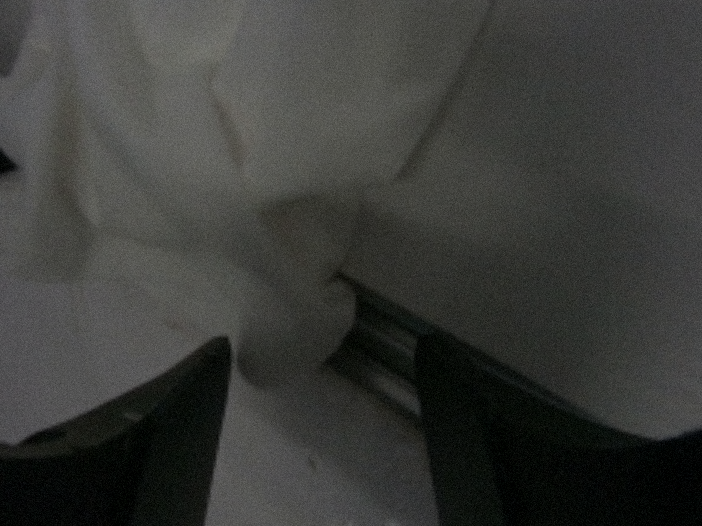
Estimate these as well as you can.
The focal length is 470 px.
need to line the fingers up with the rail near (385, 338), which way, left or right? right
